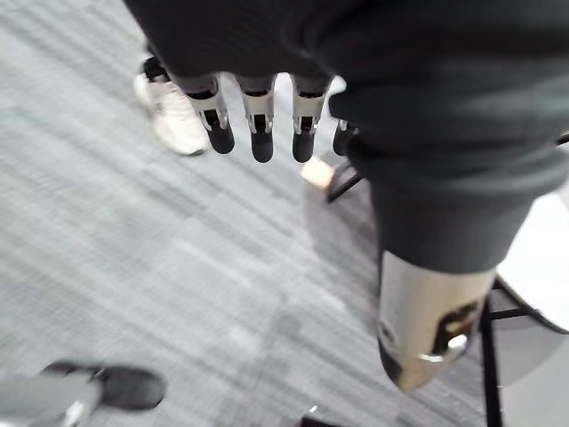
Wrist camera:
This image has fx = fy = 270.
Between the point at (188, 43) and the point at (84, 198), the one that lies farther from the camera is the point at (84, 198).
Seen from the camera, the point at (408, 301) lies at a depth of 8.9 centimetres.
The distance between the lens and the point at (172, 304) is 54.1 centimetres.
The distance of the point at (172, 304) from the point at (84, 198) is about 28.5 centimetres.
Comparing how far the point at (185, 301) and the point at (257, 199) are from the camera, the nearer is the point at (185, 301).
